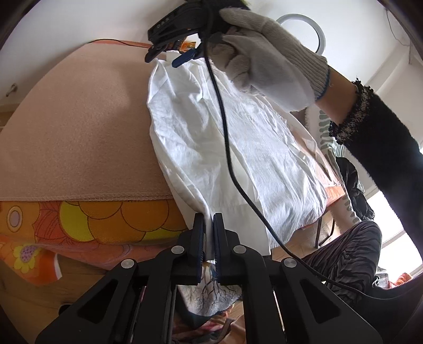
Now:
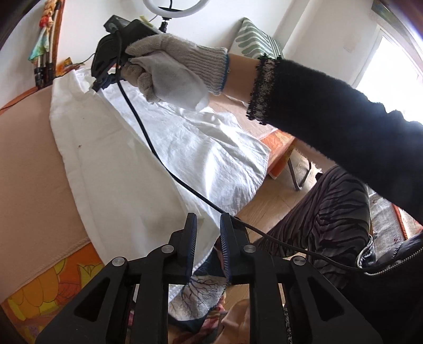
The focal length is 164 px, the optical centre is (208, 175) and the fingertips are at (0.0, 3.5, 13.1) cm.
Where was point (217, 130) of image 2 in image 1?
[306, 166]
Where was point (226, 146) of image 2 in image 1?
[310, 180]
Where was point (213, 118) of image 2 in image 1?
[304, 157]
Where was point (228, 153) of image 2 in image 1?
[311, 186]
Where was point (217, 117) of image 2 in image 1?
[306, 158]
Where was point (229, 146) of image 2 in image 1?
[311, 181]
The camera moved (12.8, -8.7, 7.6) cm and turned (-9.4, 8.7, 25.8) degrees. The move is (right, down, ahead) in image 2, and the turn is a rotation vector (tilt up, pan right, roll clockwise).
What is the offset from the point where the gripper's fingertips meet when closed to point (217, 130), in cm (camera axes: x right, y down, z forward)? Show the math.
Match in image 1: (306, 166)
Lens distortion: too large to triangulate
Depth by eye: about 29.4 cm
Right of the camera: about 1.6 cm
Down from the camera: about -8.4 cm
From the fingertips = (right, down, depth) - fingertips = (1.6, -8.4, 29.4) - (0.0, 3.5, 13.1) = (1.6, -11.9, 16.3) cm
Would the fingertips close on that exact spot? no
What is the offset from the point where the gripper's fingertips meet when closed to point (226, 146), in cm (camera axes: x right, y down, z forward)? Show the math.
Match in image 1: (310, 180)
Lens distortion: too large to triangulate
Depth by eye: about 27.7 cm
Right of the camera = (x - centre x) * depth / focal length = (226 - 208) * 27.7 / 164 = 3.0 cm
Down from the camera = (y - centre y) * depth / focal length = (146 - 175) * 27.7 / 164 = -4.9 cm
From the fingertips = (right, down, depth) - fingertips = (3.0, -4.9, 27.7) - (0.0, 3.5, 13.1) = (3.0, -8.4, 14.6) cm
Would the fingertips close on that exact spot? no
